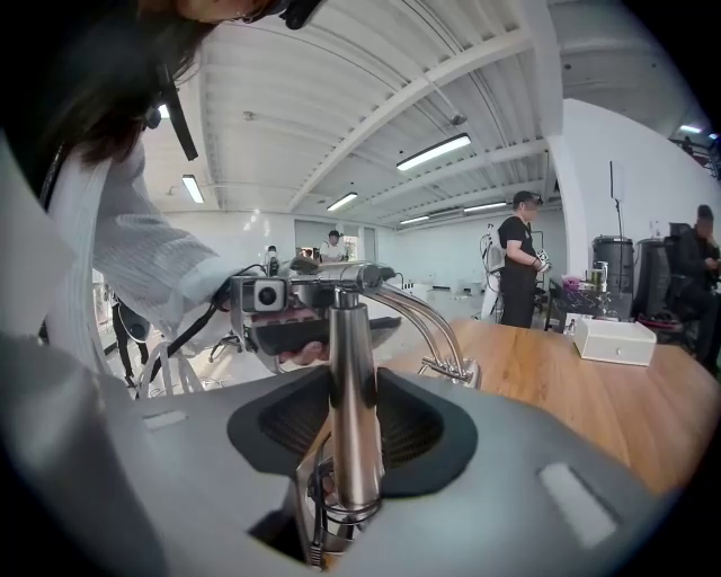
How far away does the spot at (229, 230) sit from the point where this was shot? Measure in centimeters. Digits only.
408.5
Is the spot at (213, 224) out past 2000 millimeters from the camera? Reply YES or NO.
YES
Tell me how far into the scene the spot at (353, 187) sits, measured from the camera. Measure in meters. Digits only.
3.959
